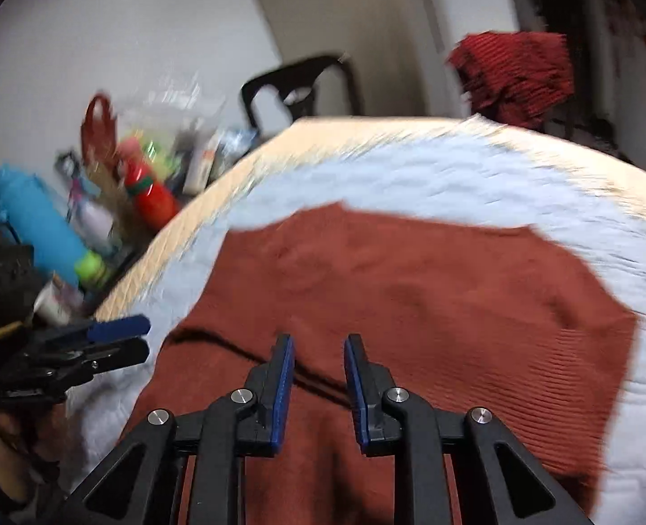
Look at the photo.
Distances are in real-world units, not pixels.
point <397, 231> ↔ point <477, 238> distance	7.0 cm.
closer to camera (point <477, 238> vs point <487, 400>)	Point <487, 400>.
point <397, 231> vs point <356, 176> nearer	Point <397, 231>.
